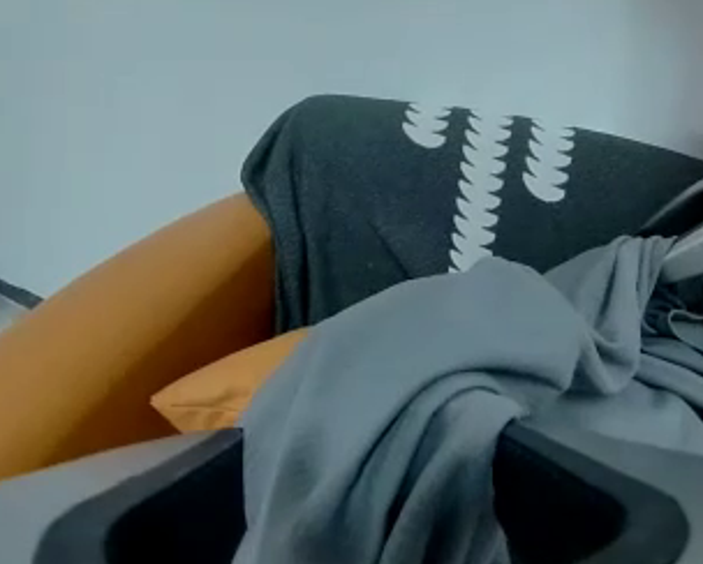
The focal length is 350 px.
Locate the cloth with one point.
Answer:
(410, 463)

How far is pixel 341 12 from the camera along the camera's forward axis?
390mm

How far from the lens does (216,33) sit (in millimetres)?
440

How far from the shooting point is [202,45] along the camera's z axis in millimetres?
451

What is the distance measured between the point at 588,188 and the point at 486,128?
12.8 cm

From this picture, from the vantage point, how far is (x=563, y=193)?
1.070 feet

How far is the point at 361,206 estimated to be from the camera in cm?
37.8

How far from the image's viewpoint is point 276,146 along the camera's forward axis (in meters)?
0.385

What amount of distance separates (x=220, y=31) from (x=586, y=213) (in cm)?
55.8

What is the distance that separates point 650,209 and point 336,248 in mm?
357

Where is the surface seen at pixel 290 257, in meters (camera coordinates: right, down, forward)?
(-0.070, -0.027, 0.397)

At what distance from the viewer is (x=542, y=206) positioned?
1.098ft

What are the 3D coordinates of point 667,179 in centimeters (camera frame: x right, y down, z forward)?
(34.7, -10.7, 29.2)

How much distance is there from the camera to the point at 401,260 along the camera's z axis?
38.0cm

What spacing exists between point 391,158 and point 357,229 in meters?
0.088
